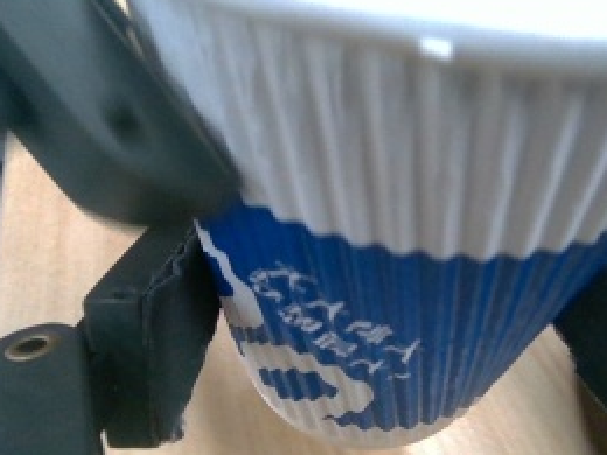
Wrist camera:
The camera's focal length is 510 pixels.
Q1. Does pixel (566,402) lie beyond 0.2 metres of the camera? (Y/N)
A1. N

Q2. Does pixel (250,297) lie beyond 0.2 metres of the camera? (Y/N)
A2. N

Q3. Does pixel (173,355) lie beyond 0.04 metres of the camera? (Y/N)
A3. Y

